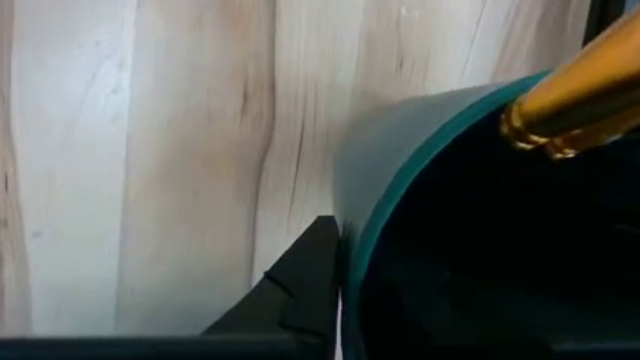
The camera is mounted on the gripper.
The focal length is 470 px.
**From this vantage point, how far off is the surface at <410, 83>? Spell it out.**
twenty centimetres

**Estimate the camera's range to the surface at <566, 114>. Spell it out.**
six centimetres

**Estimate the distance that separates the surface at <175, 244> and the surface at <566, 114>. Spell it out.**
seventeen centimetres

**What is the distance between the camera and the surface at <56, 61>? Spell it out.**
eighteen centimetres

**I need to know which is nearer the camera, the surface at <365, 271> or the surface at <515, 51>.**
the surface at <365, 271>

**From the camera's point of view, is the surface at <241, 75> more than 10 centimetres away? (yes/no)**
yes

